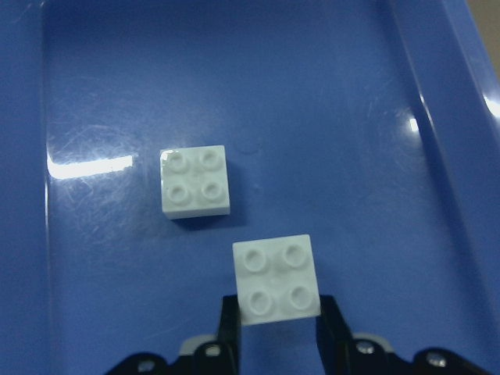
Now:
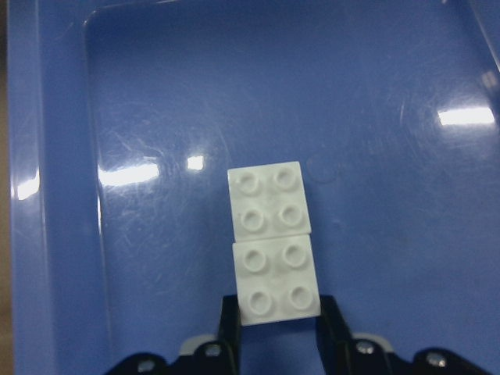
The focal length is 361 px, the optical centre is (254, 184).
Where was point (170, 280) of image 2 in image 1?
[105, 232]
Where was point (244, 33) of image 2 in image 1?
[187, 20]
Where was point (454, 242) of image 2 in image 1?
[356, 207]
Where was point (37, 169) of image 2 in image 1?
out of view
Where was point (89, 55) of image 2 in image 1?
[44, 33]
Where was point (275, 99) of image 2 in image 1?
[210, 79]
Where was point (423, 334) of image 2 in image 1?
[323, 284]
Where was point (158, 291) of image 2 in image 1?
[93, 241]
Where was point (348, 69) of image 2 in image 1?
[278, 56]
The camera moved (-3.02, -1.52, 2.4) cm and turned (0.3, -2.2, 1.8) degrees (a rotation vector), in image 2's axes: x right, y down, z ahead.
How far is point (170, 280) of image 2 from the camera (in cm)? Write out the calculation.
Same point in image 1: (105, 232)
Lens distortion: small
With the camera's turn undone = (105, 232) rotated by (-0.3, 2.2, -1.8) degrees = (122, 238)
Parallax in x = 122 - 170 = -48 px
Pixels from centre = 122 - 254 = -132 px
Depth = (focal length * move right - pixels from centre * move ahead) / parallax = (361 * (-3.02) - (-132) * 2.4) / (-48) = (-1090.22 - (-316.8)) / (-48) = -773.42 / (-48) = 16.1 cm
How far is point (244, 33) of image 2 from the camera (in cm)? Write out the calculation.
Same point in image 1: (187, 20)
Lens distortion: small
With the camera's turn undone = (187, 20) rotated by (-0.3, 2.2, -1.8) degrees = (196, 25)
Parallax in x = 196 - 244 = -48 px
Pixels from centre = 196 - 254 = -58 px
Depth = (focal length * move right - pixels from centre * move ahead) / parallax = (361 * (-3.02) - (-58) * 2.4) / (-48) = (-1090.22 - (-139.2)) / (-48) = -951.02 / (-48) = 19.8 cm
